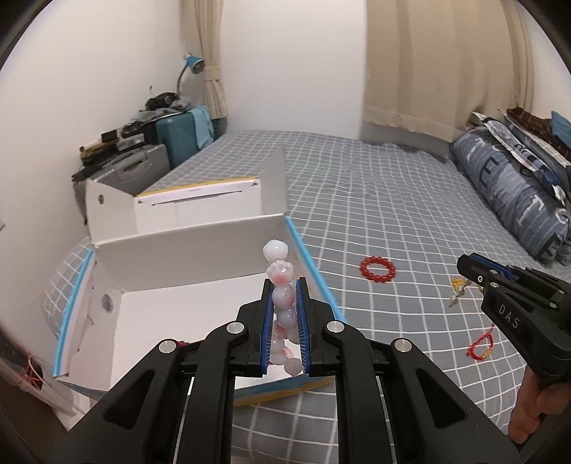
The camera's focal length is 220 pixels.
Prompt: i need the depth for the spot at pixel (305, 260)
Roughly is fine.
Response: ~11 in

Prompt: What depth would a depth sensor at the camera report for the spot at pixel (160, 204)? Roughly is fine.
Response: ~19 in

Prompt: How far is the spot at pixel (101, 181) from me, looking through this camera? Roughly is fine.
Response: ~23 in

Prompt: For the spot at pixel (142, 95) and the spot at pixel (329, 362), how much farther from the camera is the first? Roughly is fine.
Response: ~30 in

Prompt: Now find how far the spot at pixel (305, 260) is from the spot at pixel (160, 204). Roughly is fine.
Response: ~17 in

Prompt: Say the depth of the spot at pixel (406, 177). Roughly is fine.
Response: ~34 in

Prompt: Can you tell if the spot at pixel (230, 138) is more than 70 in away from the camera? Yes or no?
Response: no

